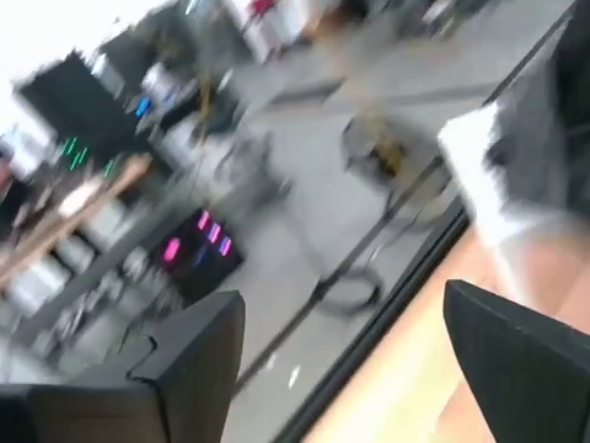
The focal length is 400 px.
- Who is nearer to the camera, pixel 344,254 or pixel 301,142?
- pixel 344,254
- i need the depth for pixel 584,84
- 0.19 metres
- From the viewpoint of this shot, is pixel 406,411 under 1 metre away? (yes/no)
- yes
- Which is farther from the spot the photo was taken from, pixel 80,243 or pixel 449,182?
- pixel 80,243
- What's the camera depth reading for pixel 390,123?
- 1.67 metres
